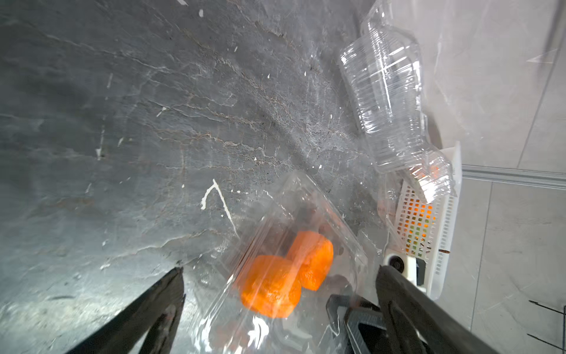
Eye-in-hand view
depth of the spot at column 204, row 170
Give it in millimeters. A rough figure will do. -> 165 millimetres
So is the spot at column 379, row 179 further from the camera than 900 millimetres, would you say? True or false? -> false
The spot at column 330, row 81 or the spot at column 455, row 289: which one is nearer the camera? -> the spot at column 330, row 81
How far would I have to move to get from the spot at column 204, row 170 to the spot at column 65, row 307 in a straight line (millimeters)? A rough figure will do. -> 110 millimetres
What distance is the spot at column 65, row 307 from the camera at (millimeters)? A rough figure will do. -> 117 millimetres
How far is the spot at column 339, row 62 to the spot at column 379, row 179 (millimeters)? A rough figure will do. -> 256 millimetres
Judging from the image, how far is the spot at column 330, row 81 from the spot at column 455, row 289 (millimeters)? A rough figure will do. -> 760 millimetres
